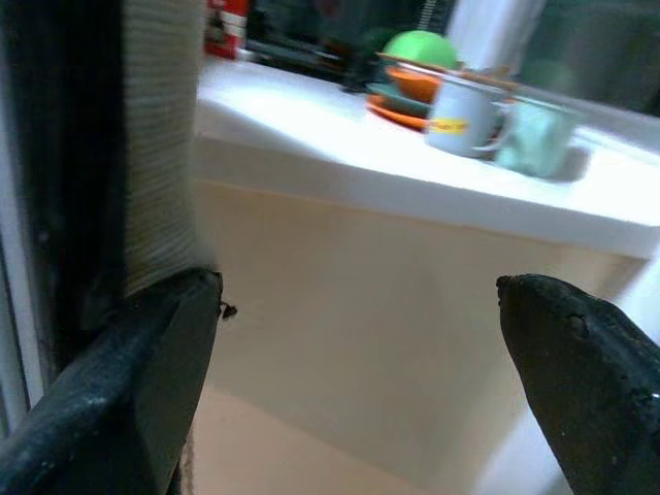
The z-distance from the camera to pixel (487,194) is 0.391 meters.
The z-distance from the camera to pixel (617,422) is 0.063 meters.
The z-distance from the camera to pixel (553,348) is 0.079 meters.
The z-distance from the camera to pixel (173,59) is 0.076 meters.
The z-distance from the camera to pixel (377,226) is 0.392 meters.
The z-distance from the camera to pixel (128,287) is 0.082 meters.
